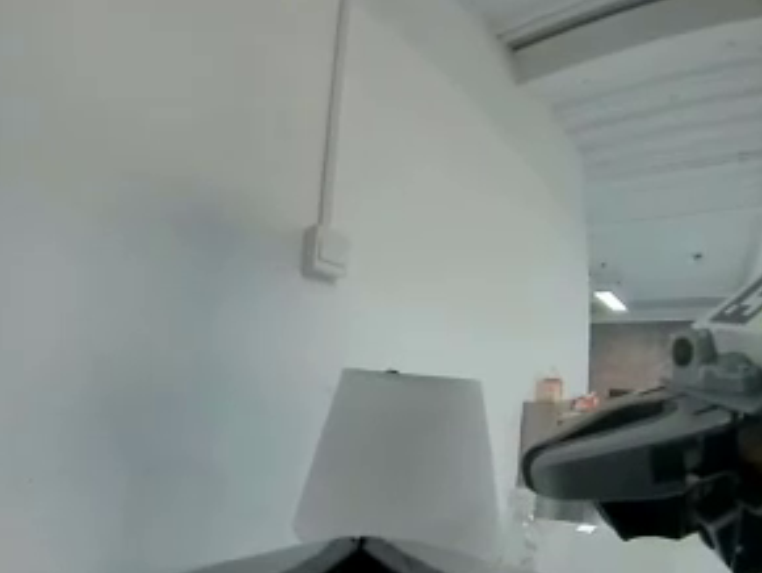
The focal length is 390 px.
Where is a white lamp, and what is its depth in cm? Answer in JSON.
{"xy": [403, 463], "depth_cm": 32.8}
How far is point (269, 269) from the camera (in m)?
0.710
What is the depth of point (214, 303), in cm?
63.7
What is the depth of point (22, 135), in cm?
42.7
